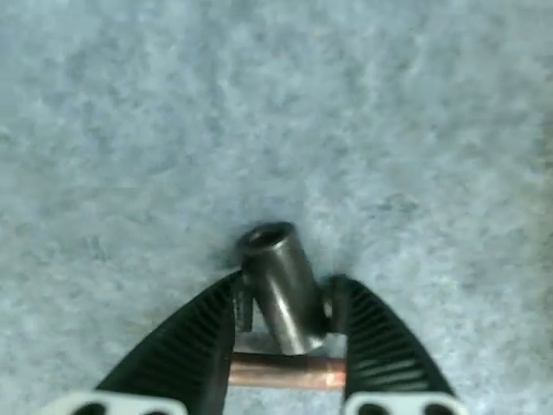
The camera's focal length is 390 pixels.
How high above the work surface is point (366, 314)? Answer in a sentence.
Its height is 0.7 inches.
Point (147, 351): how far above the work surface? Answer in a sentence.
It's 1.1 inches up.
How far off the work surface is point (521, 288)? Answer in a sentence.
It's 0.0 inches up.
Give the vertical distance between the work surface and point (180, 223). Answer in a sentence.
Its height is 0.0 inches.
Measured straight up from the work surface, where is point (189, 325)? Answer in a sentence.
It's 0.8 inches up.
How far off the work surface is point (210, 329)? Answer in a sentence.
It's 0.8 inches up.
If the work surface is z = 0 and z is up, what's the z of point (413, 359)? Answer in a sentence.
Its height is 1.2 inches.
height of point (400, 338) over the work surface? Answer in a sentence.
Its height is 1.0 inches.
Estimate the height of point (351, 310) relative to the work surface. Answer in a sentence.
Its height is 0.6 inches.
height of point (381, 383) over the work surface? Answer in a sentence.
Its height is 1.4 inches.
